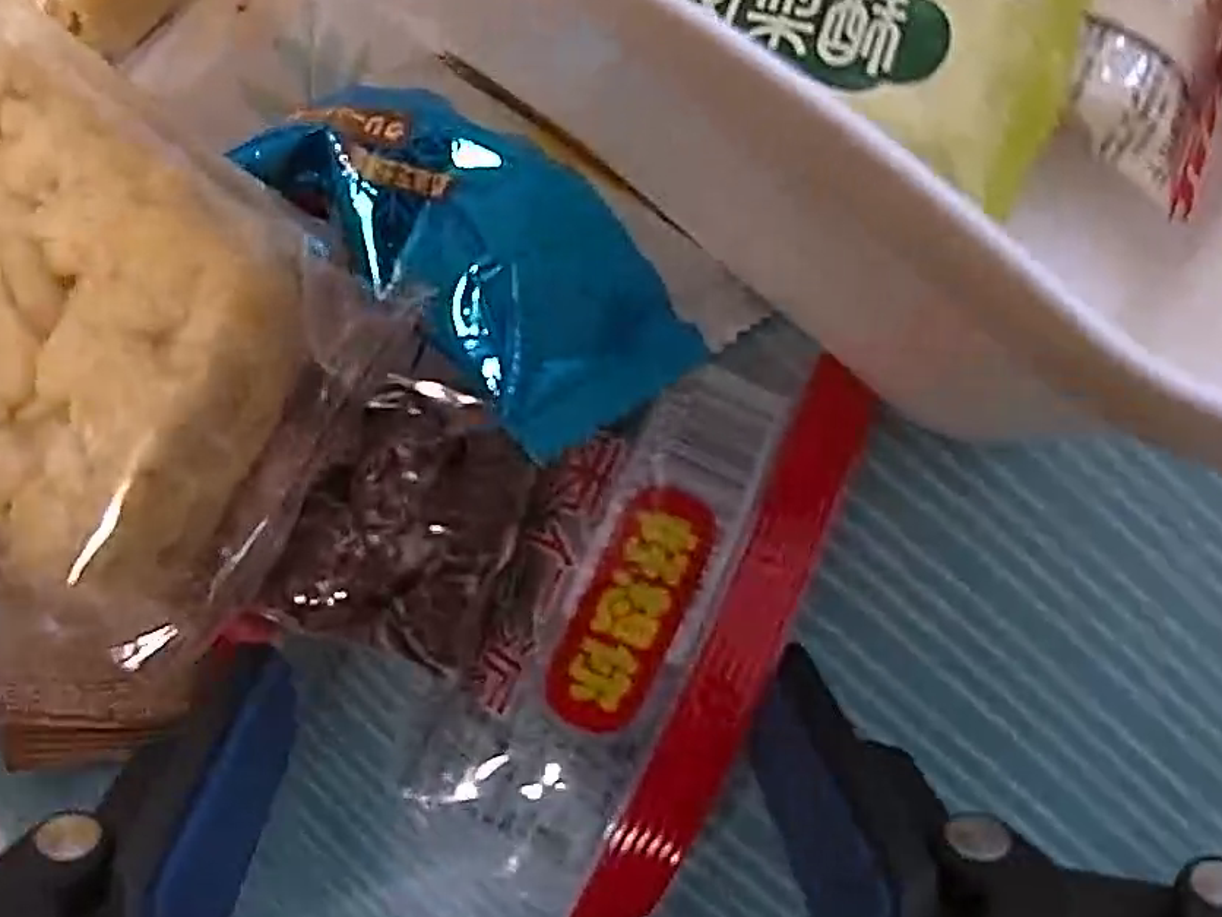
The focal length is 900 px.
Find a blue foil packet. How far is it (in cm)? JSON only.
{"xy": [503, 282], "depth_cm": 10.9}
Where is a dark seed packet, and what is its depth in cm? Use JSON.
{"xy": [430, 517], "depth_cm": 12.1}
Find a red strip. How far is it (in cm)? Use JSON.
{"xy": [664, 634], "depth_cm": 11.2}
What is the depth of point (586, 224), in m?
0.112
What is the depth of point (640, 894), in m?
0.111
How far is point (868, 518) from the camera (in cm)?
12.3
